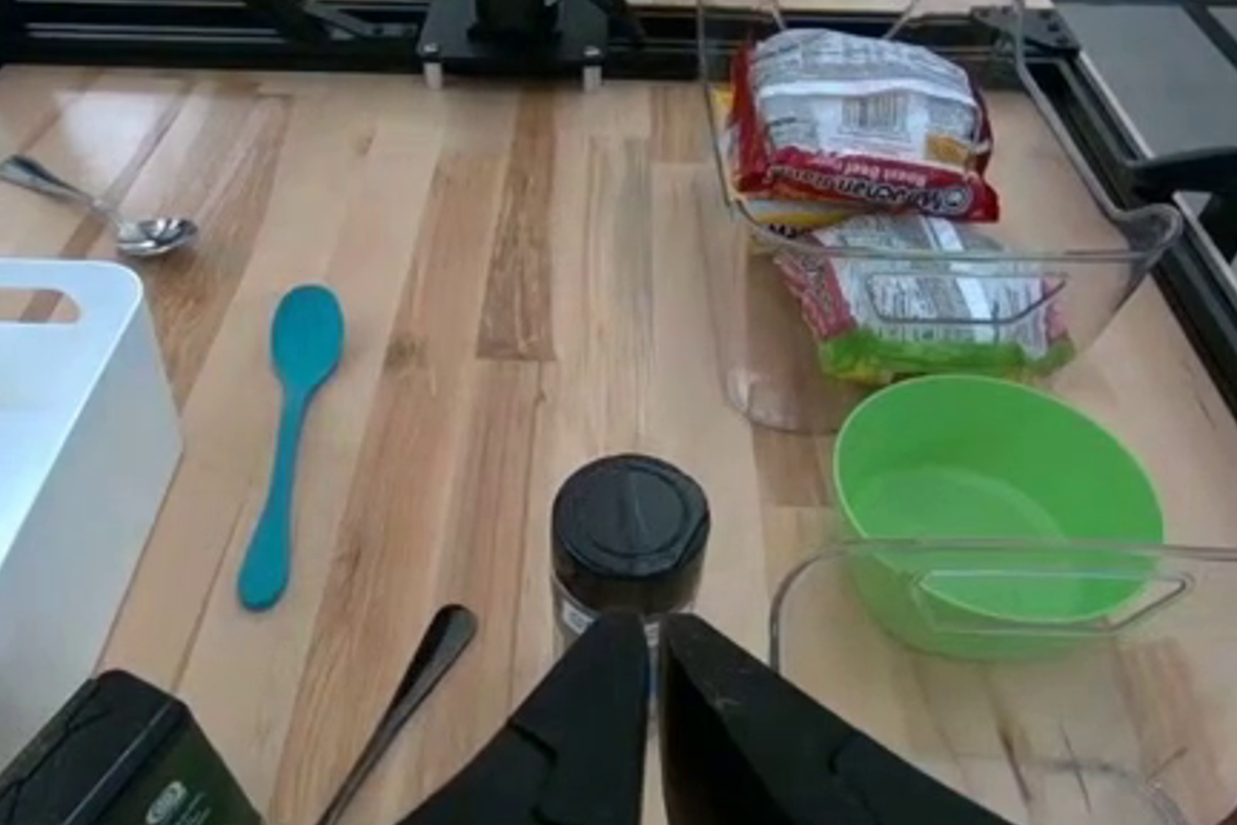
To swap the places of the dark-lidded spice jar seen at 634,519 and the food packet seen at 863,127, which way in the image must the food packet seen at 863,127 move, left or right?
left
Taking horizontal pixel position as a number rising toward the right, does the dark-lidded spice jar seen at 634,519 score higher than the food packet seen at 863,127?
no
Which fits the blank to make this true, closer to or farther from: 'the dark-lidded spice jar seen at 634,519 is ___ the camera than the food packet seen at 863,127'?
closer to
